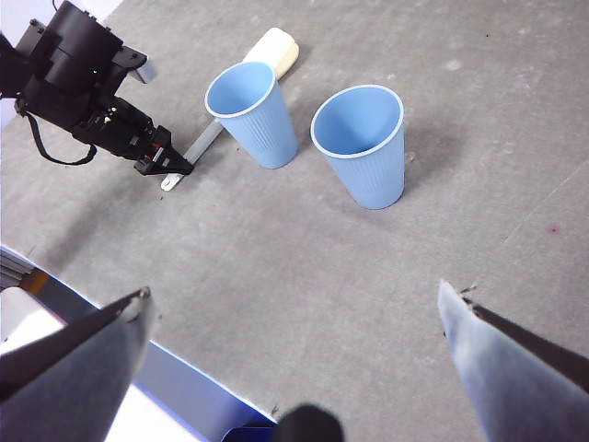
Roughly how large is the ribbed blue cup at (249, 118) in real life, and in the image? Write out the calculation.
Physical span ≈ 12.1 cm
Edge pixels: (231, 67), (268, 168)
Span in the image = √((268 − 231)² + (168 − 67)²) = 108 px
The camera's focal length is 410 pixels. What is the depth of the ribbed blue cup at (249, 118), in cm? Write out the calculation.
Depth = focal length × physical span ÷ span in the image = 410 × 12.1 ÷ 108 = 45.9 cm
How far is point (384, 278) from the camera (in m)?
0.39
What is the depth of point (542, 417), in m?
0.09
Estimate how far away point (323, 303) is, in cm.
40.1
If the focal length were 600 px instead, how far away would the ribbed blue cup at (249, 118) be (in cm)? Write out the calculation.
Depth = focal length × physical span ÷ span in the image = 600 × 12.1 ÷ 108 = 67.2 cm
